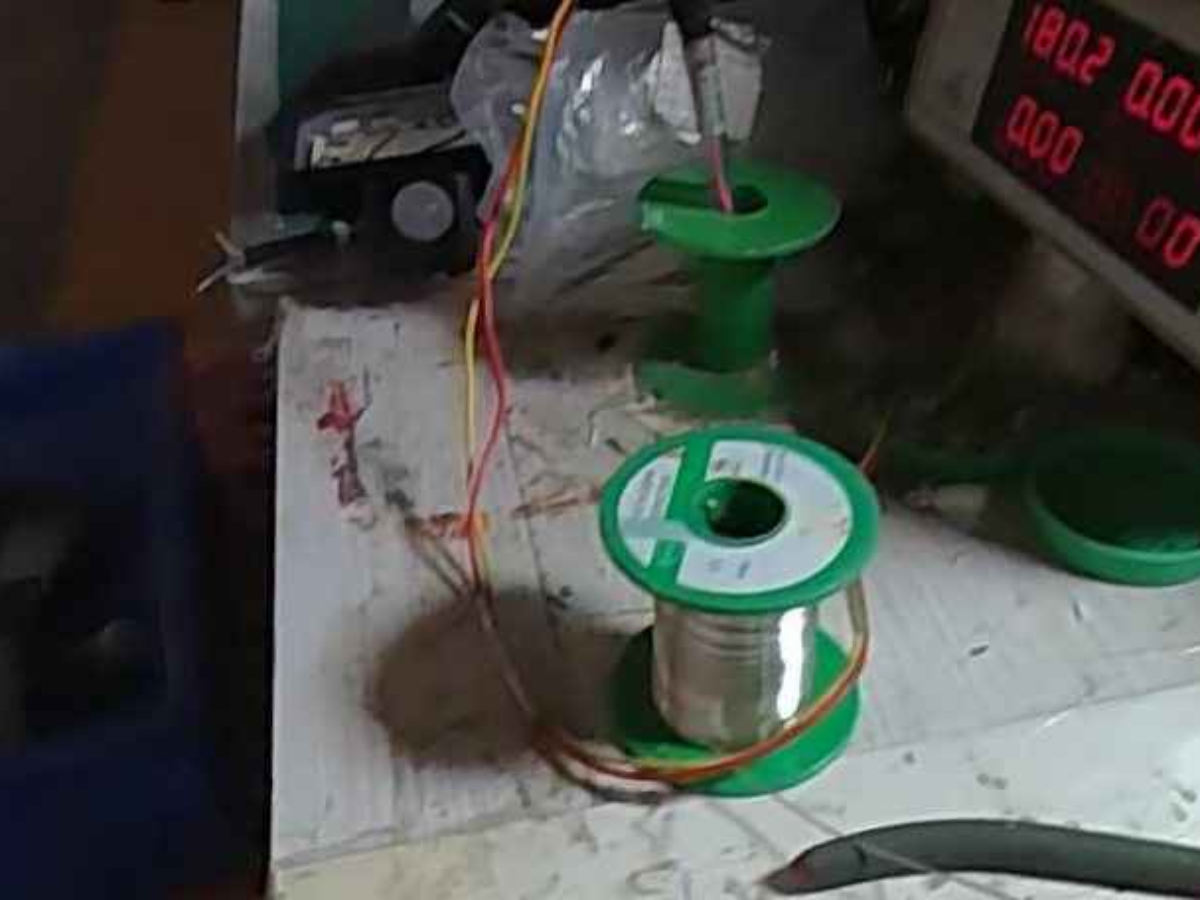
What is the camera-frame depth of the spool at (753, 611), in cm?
34.3
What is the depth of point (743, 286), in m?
0.438
